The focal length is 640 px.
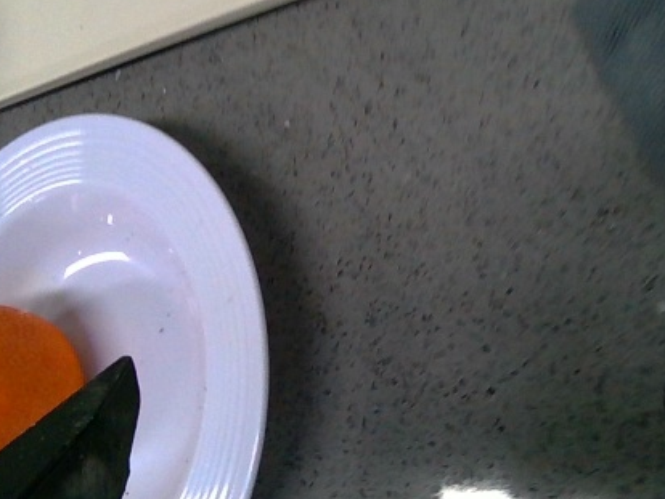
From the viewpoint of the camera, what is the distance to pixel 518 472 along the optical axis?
0.622 ft

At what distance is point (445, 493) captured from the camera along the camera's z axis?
19.9 centimetres

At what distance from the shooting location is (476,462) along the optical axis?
0.643 ft

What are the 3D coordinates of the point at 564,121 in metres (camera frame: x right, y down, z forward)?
(0.074, -0.041, 0.201)

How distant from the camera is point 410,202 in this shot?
0.728ft

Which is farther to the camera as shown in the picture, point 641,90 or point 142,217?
point 142,217

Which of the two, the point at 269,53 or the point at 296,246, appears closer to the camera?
the point at 296,246

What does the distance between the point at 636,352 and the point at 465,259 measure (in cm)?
5.8

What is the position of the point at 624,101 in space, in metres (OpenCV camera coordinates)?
(0.088, -0.045, 0.190)

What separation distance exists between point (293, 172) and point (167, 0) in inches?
4.75

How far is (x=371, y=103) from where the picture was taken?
0.778 ft

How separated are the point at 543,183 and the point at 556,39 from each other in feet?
0.161

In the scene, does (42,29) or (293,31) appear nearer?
(293,31)

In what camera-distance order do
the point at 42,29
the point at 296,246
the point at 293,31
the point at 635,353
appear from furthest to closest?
the point at 42,29 > the point at 293,31 > the point at 296,246 > the point at 635,353

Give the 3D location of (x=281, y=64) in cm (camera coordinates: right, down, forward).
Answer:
(-2.1, -7.6, 26.2)

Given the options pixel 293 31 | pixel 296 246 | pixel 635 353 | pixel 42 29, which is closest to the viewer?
pixel 635 353

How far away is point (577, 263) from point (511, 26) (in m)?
0.085

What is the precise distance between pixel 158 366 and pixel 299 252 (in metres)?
0.076

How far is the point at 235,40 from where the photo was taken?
0.911 ft

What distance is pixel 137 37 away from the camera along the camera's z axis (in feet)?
1.002

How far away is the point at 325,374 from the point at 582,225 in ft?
0.325

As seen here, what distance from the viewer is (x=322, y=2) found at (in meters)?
0.258

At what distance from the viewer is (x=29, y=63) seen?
0.346 metres
